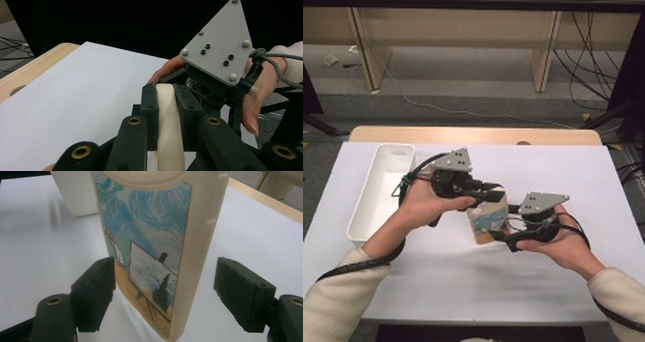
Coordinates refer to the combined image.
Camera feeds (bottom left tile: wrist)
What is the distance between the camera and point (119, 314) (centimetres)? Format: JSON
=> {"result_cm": 16.9}
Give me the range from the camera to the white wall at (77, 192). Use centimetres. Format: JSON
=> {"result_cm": 25.2}
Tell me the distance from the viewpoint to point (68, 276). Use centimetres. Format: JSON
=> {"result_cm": 20.0}
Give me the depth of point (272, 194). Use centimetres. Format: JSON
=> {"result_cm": 157.2}
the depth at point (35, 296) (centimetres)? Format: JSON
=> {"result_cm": 18.0}
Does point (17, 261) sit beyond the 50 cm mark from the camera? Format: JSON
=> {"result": false}
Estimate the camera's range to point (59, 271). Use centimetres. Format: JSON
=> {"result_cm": 20.5}
